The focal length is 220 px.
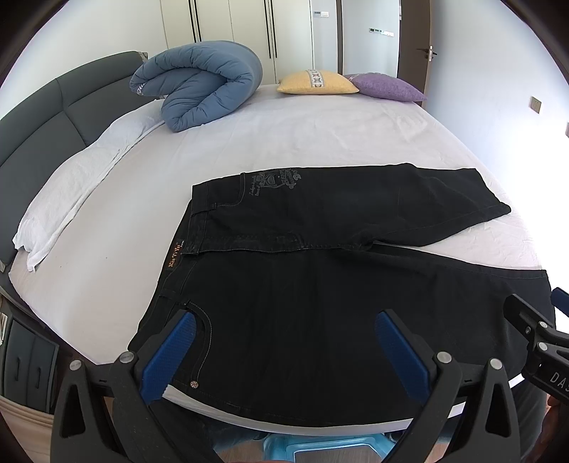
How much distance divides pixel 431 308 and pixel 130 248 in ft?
1.735

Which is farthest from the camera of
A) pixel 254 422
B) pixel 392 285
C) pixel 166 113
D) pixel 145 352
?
pixel 166 113

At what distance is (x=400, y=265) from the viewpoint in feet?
0.945

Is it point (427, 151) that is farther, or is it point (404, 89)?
point (404, 89)

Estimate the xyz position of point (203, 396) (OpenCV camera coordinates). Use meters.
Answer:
(-0.094, 0.178, 0.198)

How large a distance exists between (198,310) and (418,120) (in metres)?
1.028

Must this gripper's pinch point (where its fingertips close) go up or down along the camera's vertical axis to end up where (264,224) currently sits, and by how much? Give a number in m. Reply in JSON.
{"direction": "up", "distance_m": 0.067}

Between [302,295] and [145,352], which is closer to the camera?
[145,352]

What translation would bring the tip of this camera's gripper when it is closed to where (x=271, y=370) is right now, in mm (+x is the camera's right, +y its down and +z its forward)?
(-14, 110, 89)

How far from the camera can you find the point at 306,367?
21.9 centimetres

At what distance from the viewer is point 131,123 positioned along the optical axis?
84.9 cm

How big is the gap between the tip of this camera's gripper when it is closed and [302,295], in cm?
15.4

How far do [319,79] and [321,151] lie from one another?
714 mm

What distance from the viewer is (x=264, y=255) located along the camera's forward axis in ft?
1.062

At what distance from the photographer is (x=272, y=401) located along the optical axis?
7.68 inches

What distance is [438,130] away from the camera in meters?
0.639

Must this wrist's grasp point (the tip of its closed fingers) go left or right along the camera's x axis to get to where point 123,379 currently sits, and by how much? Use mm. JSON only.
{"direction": "left", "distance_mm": 57}

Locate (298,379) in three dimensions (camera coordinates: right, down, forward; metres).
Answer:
(0.016, 0.151, 0.211)

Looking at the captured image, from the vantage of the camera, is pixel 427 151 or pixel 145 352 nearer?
pixel 145 352

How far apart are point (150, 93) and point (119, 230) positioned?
764mm

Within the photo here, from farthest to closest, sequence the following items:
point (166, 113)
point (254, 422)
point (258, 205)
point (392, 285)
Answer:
point (166, 113) > point (258, 205) > point (392, 285) > point (254, 422)

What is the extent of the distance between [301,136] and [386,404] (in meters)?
0.659

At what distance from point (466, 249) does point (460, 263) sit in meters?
0.053

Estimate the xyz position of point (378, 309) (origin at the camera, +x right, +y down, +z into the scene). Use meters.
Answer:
(0.123, 0.084, 0.256)

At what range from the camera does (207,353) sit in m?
0.234

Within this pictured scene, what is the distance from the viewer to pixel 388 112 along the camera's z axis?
75.1 centimetres

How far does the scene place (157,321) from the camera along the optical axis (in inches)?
10.15
